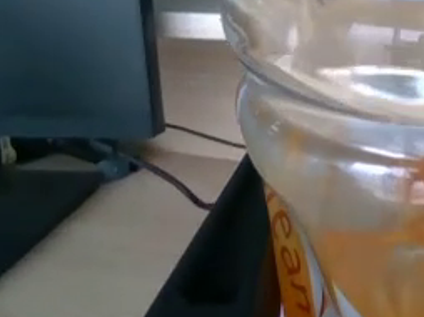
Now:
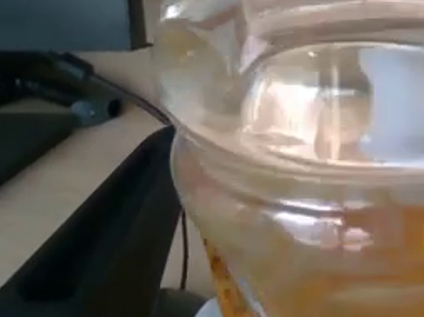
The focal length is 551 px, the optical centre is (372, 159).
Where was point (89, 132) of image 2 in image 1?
[113, 187]
